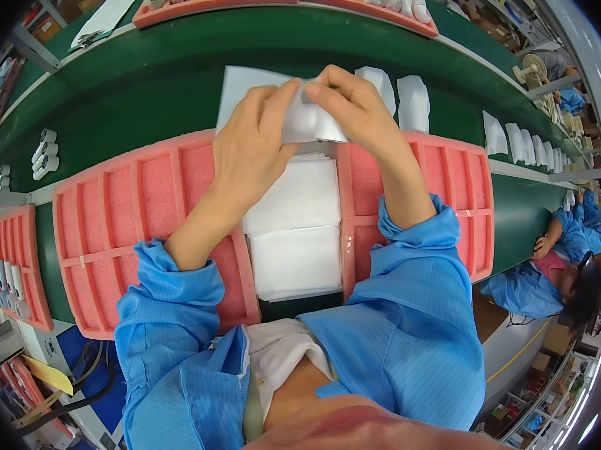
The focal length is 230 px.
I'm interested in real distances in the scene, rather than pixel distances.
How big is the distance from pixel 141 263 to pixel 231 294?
0.156 meters

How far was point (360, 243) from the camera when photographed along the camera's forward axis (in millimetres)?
396

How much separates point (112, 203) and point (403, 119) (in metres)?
0.592

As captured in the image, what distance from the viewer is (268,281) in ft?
1.194

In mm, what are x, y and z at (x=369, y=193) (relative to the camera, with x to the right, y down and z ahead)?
(122, -57, 394)

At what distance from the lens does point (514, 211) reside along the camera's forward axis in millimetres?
528

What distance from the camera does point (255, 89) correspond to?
189 mm

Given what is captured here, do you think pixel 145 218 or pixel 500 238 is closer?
pixel 145 218

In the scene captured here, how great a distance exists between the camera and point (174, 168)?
31.4cm

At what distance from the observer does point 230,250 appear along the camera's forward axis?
34.8cm

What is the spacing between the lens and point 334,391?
0.161 meters

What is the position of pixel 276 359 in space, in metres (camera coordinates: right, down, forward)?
(-0.025, 0.142, 0.213)

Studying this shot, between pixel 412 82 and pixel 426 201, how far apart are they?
313mm

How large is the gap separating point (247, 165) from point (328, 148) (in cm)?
20.9

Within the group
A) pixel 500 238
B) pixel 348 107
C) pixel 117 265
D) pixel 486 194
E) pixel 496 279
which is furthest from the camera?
pixel 496 279

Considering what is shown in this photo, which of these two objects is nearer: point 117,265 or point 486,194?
point 117,265

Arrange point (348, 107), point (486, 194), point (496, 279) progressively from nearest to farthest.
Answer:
point (348, 107) < point (486, 194) < point (496, 279)

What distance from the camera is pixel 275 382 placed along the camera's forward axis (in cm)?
19.3

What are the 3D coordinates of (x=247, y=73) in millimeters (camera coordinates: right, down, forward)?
(-69, -193, 240)

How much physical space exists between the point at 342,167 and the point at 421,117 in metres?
0.237

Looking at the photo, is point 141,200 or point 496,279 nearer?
point 141,200

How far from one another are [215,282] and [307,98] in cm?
26.3

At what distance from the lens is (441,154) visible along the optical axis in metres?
0.415
